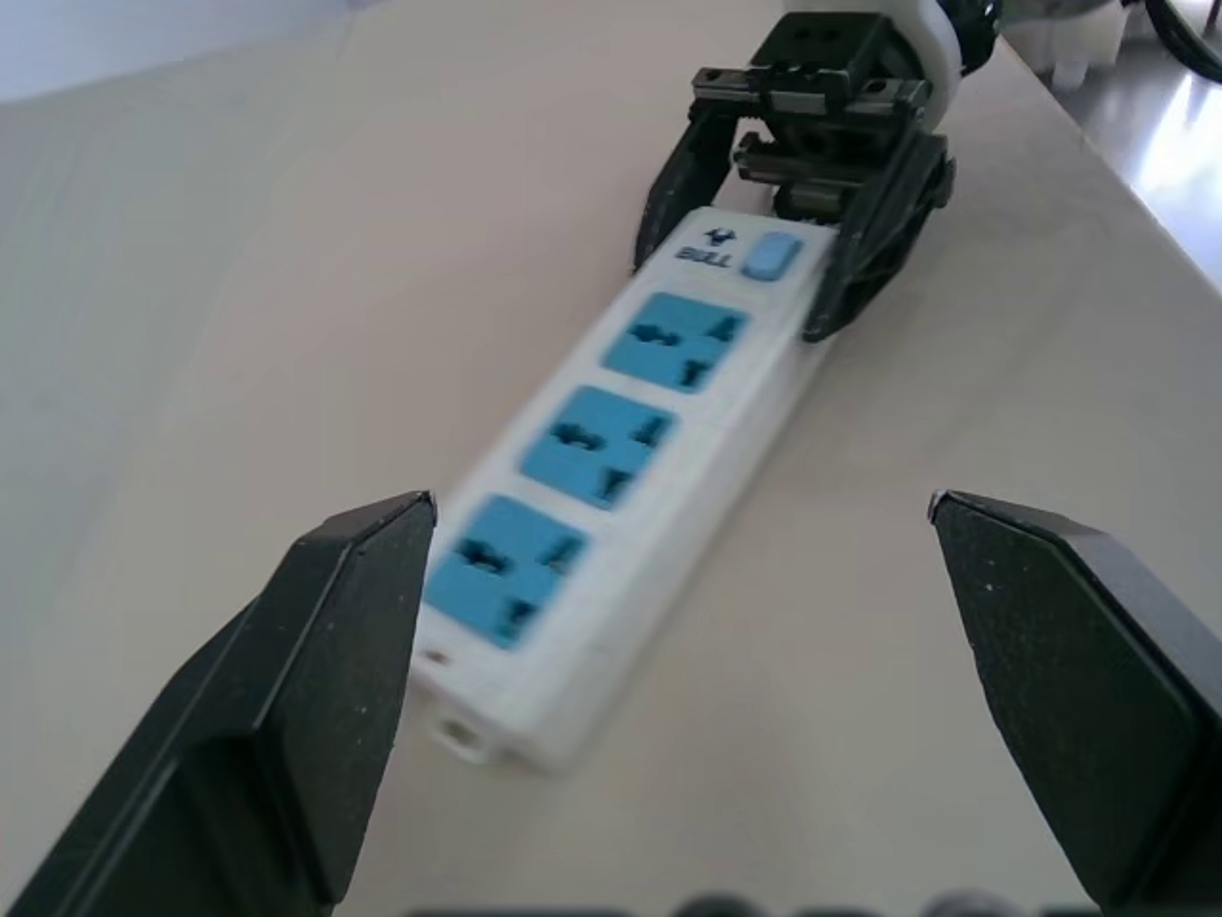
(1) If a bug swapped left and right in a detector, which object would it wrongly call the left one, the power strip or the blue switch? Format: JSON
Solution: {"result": "the blue switch"}
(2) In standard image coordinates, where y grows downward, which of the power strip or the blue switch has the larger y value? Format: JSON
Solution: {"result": "the power strip"}
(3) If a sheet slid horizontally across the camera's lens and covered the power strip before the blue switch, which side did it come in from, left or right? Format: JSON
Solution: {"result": "left"}
